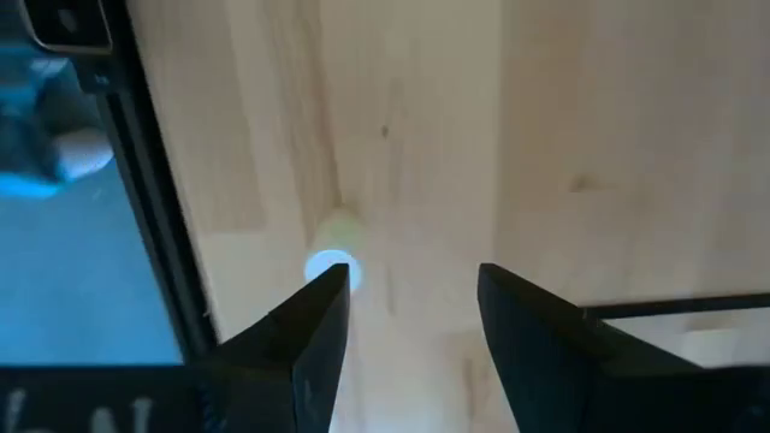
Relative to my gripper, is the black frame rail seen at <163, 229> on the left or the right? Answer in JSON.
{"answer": "left"}
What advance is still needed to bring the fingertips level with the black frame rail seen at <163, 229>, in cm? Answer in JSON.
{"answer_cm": 12.0}
